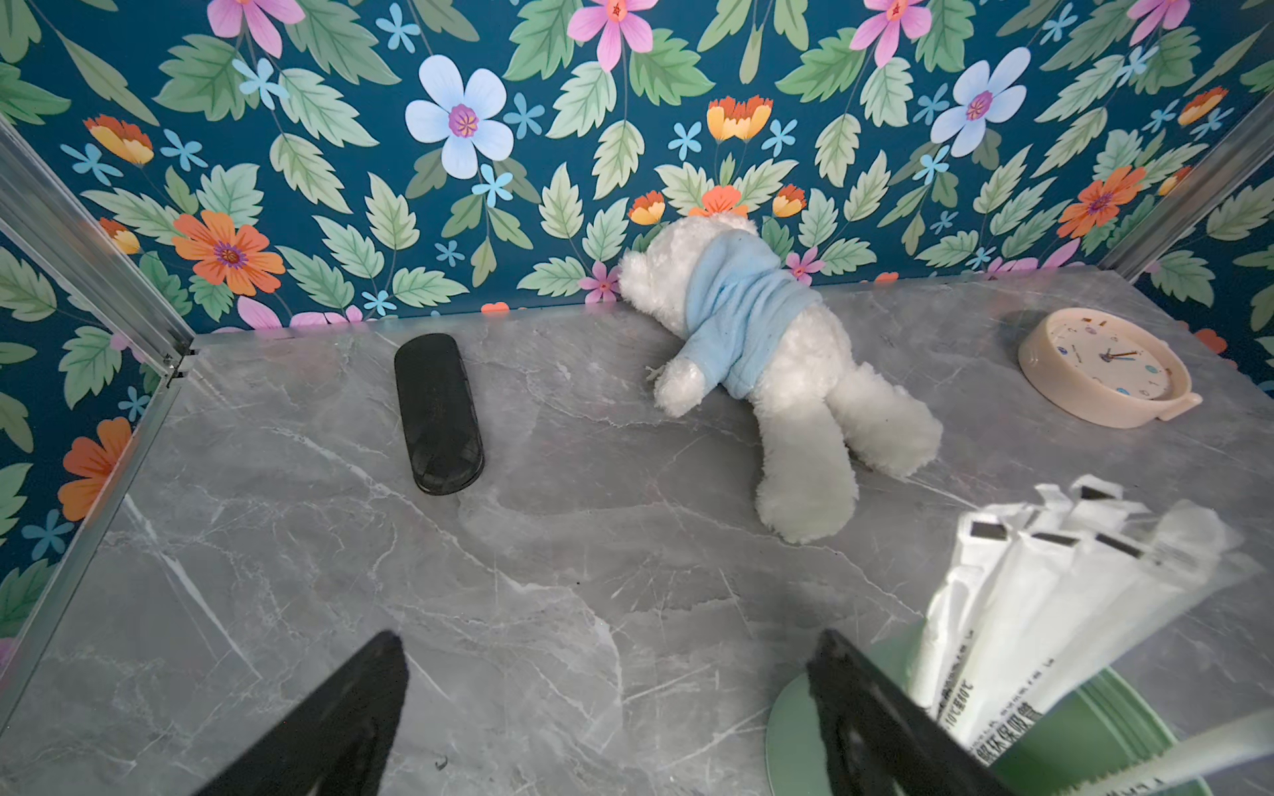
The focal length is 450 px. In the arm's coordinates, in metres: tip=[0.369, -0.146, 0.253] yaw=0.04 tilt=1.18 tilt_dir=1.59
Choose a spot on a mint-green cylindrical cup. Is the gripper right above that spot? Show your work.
Mint-green cylindrical cup: at (1117, 730)
Spot straight below the gripper: (598, 757)
Error right in the picture ≈ 0.199 m
Error up in the picture ≈ -0.002 m
Picture right, in the arm's axes = (cos(yaw), sin(yaw)) = (cos(0.04), sin(0.04)) = (0.999, 0.040)
Picture up, in the arm's axes = (-sin(yaw), cos(yaw)) = (-0.040, 0.999)
Move = error right · picture right + error up · picture up = 0.199 · (0.999, 0.040) + (-0.002) · (-0.040, 0.999) = (0.199, 0.006) m
New position = tip + move = (0.369, -0.146) + (0.199, 0.006) = (0.568, -0.140) m
Length of the move = √(0.199² + 0.006²) = 0.199 m
Lined up (within 0.02 m)? 0.199 ≥ 0.02, so no
